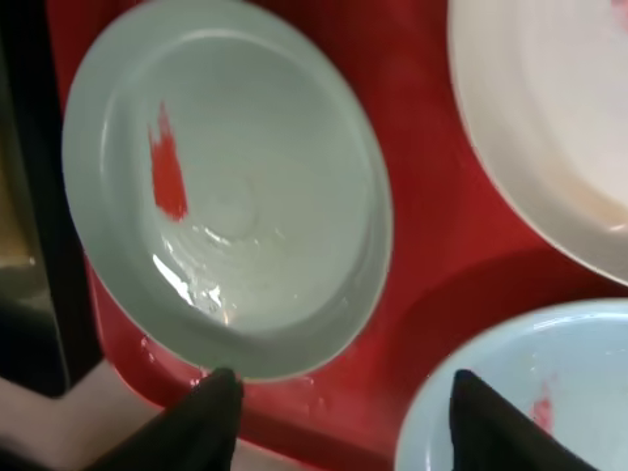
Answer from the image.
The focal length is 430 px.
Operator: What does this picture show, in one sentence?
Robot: It shows pale round dishes with red smears on them, resting on a red surface, with dark gripper fingers at the bottom edge.
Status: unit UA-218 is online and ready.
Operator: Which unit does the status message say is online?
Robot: The status message says unit UA-218 is online.
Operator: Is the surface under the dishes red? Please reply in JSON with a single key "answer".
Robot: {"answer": "yes"}
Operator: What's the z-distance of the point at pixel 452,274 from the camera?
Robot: Around 18.7 centimetres
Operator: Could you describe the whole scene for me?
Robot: Three pale dishes sit on a shiny red surface, one greenish, one white and one light blue, each with some red marking. Two dark, blurry gripper fingers reach in from the bottom. A black-edged object is partly visible along the left side.
